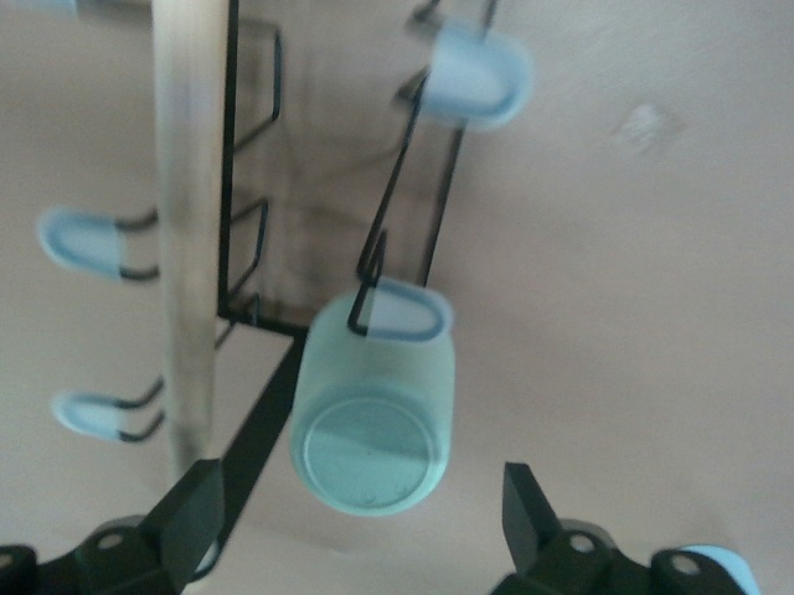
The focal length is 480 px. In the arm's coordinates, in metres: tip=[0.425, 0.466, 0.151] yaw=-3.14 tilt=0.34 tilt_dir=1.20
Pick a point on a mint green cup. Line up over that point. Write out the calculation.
Mint green cup: at (372, 415)
Going straight down, the gripper lands at: (377, 436)
Gap right in the image ≈ -0.002 m
Gap up in the image ≈ 0.009 m
Image right, in the arm's axes = (cos(yaw), sin(yaw)) = (cos(-3.14), sin(-3.14)) = (-1.000, -0.002)
Image up, in the arm's axes = (-sin(yaw), cos(yaw)) = (0.002, -1.000)
Move = gap right · image right + gap up · image up = -0.002 · (-1.000, -0.002) + 0.009 · (0.002, -1.000) = (0.002, -0.009) m
Goal = tip + move = (0.425, 0.466) + (0.002, -0.009) = (0.427, 0.457) m
Distance to move = √(0.002² + (-0.009)²) = 0.009 m
Already lined up (within 0.02 m)? 0.009 < 0.02, so yes
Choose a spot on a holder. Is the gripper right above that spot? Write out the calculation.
Holder: at (248, 267)
Going straight down, the gripper lands at: (377, 436)
Gap right in the image ≈ -0.106 m
Gap up in the image ≈ 0.012 m
Image right, in the arm's axes = (cos(yaw), sin(yaw)) = (cos(-3.14), sin(-3.14)) = (-1.000, -0.002)
Image up, in the arm's axes = (-sin(yaw), cos(yaw)) = (0.002, -1.000)
Move = gap right · image right + gap up · image up = -0.106 · (-1.000, -0.002) + 0.012 · (0.002, -1.000) = (0.106, -0.012) m
Goal = tip + move = (0.425, 0.466) + (0.106, -0.012) = (0.531, 0.454) m
Distance to move = √(0.106² + (-0.012)²) = 0.107 m
Lined up (within 0.02 m)? 0.107 ≥ 0.02, so no
